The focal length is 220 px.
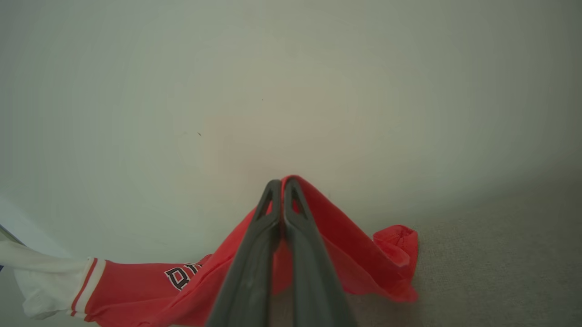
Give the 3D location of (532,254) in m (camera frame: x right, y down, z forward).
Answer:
(0.236, 0.088, 0.203)

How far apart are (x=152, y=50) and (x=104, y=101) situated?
16.2cm

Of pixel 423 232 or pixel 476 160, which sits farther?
pixel 476 160

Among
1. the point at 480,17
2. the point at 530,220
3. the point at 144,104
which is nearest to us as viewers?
the point at 530,220

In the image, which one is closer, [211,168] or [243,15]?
[243,15]

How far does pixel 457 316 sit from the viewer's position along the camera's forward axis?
187 millimetres

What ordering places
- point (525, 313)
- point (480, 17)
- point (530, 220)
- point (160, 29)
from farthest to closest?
1. point (160, 29)
2. point (480, 17)
3. point (530, 220)
4. point (525, 313)

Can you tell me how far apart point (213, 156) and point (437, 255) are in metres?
0.399

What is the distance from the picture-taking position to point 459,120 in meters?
0.342

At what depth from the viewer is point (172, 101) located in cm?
40.7

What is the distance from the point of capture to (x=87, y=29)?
0.362 m

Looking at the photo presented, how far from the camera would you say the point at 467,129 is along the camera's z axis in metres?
0.347

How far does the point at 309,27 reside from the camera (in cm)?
30.7

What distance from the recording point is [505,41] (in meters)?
0.278

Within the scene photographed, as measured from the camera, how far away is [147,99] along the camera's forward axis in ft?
1.357

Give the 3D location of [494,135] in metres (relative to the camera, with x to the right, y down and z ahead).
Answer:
(0.328, -0.046, 0.344)

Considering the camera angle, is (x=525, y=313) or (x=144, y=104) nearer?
(x=525, y=313)

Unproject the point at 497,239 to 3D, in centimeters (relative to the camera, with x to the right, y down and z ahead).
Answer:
(22.4, 8.1, 23.1)

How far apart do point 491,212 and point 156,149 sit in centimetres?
57.0

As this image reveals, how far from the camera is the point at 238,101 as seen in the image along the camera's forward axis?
1.258 feet

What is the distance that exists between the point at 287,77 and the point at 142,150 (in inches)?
13.89

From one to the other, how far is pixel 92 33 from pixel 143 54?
0.317ft

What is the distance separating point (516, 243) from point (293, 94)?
33.0 centimetres
